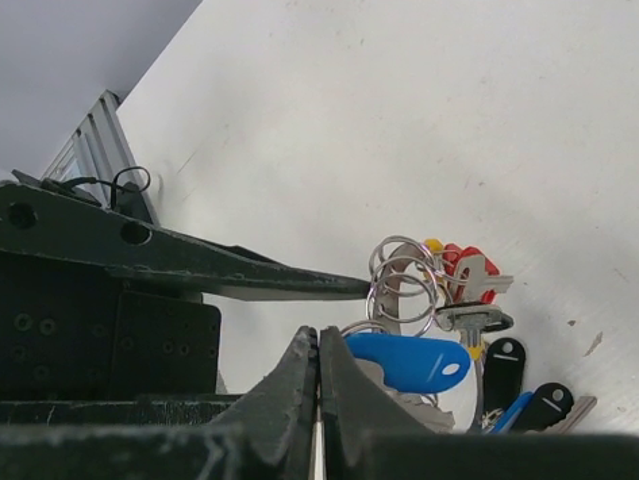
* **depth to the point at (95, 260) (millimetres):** 163
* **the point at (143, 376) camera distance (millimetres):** 189
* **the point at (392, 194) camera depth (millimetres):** 394
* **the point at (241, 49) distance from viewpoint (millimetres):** 585
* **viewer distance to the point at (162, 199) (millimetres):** 579
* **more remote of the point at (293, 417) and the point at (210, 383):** point at (210, 383)
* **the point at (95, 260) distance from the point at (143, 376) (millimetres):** 51
